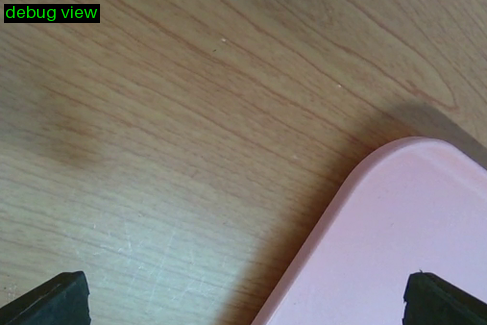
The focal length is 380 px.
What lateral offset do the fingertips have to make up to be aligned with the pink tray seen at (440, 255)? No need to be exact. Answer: right: 10 cm
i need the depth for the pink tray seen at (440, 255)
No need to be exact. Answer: about 19 cm
